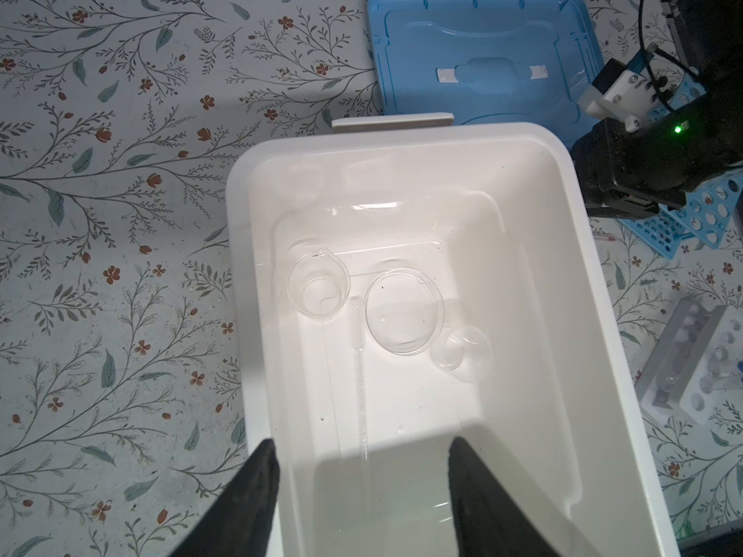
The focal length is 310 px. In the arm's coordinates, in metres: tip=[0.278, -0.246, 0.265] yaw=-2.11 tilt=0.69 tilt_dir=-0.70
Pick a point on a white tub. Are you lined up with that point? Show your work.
White tub: pixel (459, 202)
Going straight down, the gripper lands at: (326, 382)
Gap right in the image ≈ 0.115 m
Gap up in the image ≈ 0.157 m
Image right, in the arm's axes = (cos(yaw), sin(yaw)) = (cos(-2.11), sin(-2.11)) = (-0.513, -0.858)
Image up, in the arm's axes = (-sin(yaw), cos(yaw)) = (0.858, -0.513)
Move = gap right · image right + gap up · image up = 0.115 · (-0.513, -0.858) + 0.157 · (0.858, -0.513) = (0.076, -0.179) m
Target = tip + move = (0.278, -0.246) + (0.076, -0.179) = (0.354, -0.425) m
Distance to move = √(0.076² + (-0.179)²) = 0.194 m
Lined up (within 0.02 m)? 0.194 ≥ 0.02, so no
